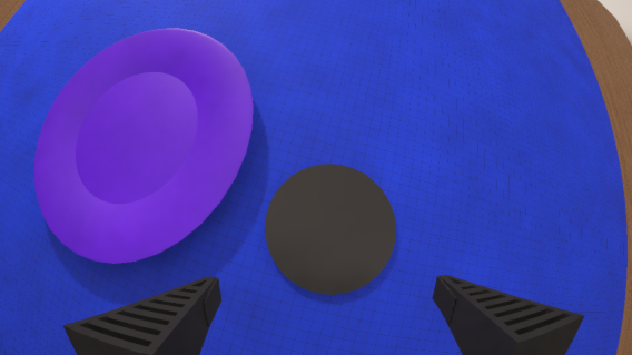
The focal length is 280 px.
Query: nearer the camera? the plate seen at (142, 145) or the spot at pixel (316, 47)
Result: the plate seen at (142, 145)
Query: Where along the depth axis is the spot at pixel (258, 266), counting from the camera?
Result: 7.7 inches
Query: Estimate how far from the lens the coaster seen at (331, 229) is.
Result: 8.0 inches
